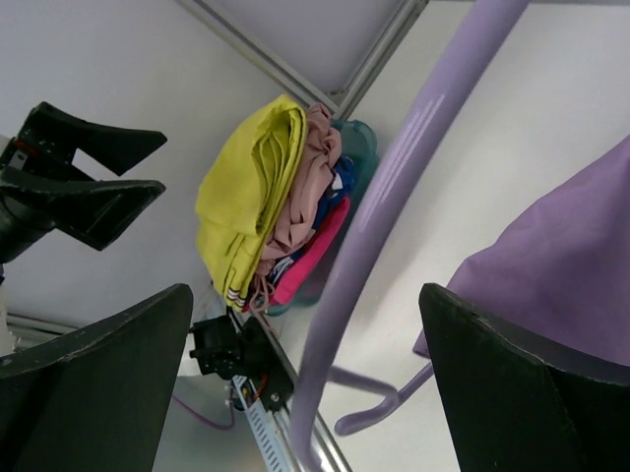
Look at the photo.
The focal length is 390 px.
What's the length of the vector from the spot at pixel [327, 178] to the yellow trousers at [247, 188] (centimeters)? Roughly 12.6 cm
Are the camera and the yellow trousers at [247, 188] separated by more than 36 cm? Yes
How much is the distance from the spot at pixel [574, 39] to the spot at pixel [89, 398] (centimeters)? Roughly 67.1 cm
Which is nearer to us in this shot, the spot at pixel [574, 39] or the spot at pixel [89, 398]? The spot at pixel [89, 398]
